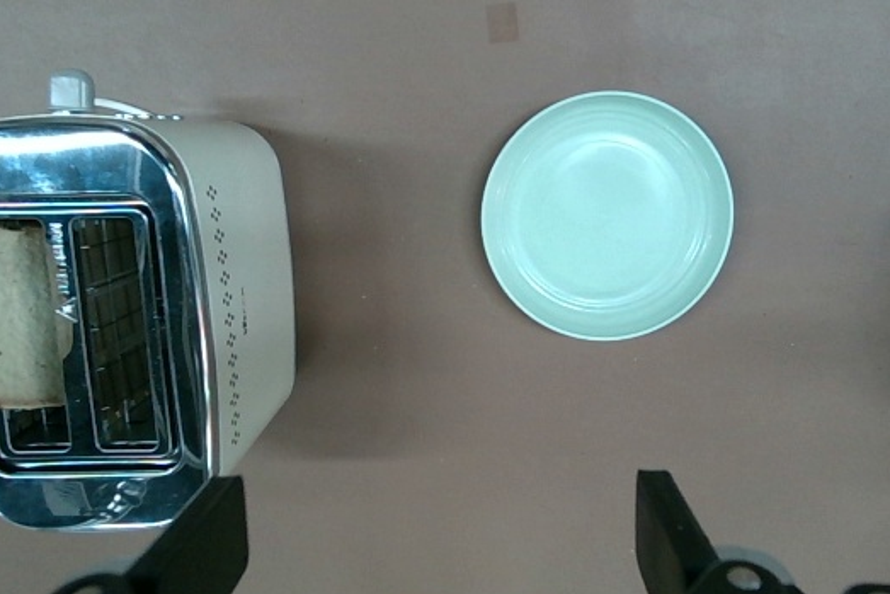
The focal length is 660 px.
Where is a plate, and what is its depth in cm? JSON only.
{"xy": [608, 205], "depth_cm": 53.5}
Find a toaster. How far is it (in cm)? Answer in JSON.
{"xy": [159, 210], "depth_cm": 36.2}
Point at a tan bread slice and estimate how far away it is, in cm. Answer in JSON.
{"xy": [2, 341], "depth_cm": 36.1}
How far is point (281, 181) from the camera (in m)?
0.540
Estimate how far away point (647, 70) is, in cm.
52.6
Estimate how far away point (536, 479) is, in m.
0.582
